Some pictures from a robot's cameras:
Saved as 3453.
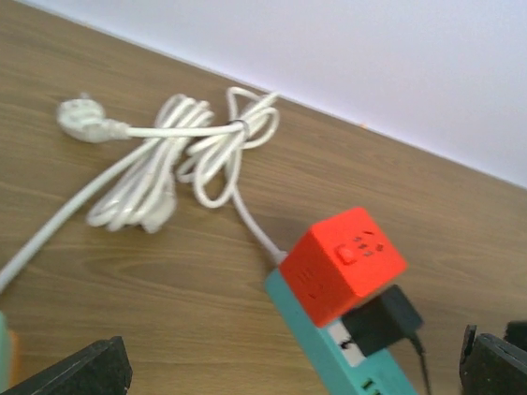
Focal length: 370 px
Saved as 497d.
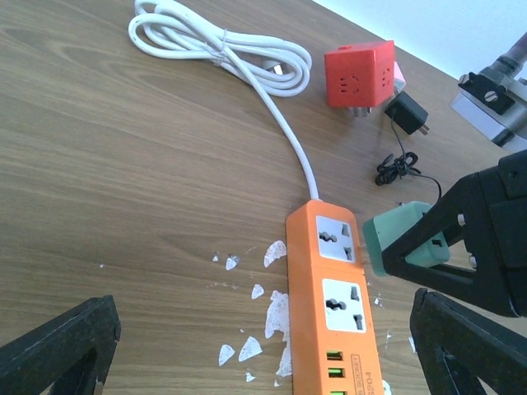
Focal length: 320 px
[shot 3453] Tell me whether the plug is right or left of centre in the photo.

Left

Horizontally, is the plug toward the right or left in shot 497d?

Right

